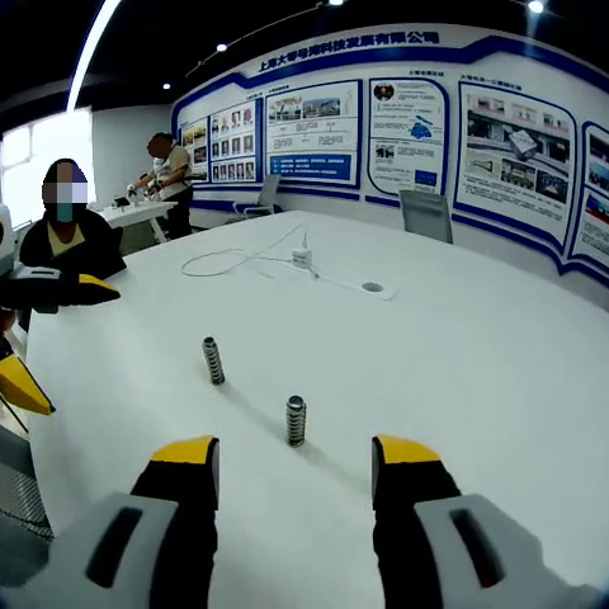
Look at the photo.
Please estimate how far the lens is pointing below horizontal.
29°

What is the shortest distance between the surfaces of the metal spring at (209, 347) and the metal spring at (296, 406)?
0.104 m

